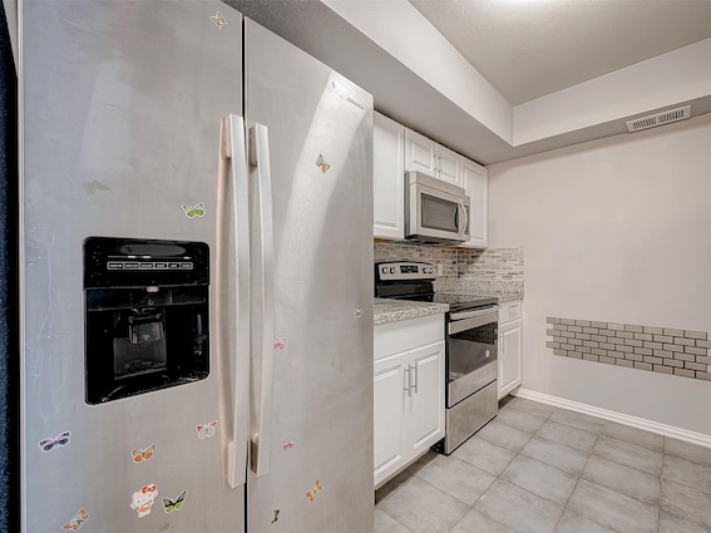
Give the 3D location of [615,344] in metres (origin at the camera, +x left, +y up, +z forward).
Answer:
(-2.01, -0.60, 2.58)

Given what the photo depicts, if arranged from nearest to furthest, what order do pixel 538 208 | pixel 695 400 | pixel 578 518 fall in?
pixel 578 518 → pixel 695 400 → pixel 538 208

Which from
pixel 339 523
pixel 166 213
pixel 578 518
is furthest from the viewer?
pixel 578 518

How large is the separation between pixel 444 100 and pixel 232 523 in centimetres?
219

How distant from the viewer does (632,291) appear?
8.25 ft

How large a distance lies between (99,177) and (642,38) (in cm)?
279

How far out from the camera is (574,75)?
7.66 ft

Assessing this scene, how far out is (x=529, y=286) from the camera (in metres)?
3.02

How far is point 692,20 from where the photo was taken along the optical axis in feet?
5.95

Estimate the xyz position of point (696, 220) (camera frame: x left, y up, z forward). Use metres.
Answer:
(-2.33, 0.32, 2.27)

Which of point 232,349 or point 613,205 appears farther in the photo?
point 613,205

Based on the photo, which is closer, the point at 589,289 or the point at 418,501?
the point at 418,501

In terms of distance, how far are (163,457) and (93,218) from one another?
1.83 feet

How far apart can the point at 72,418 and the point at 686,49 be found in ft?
11.0

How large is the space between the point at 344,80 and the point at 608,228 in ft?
8.16

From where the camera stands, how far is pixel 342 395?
121cm

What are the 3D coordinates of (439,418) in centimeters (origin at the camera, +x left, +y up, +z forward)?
(-51, -92, 202)

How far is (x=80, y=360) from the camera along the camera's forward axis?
2.27 feet

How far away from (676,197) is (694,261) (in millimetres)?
460

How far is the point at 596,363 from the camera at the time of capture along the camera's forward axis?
2660mm

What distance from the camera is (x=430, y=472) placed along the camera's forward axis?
1947 millimetres

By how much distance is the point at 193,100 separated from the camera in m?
0.84
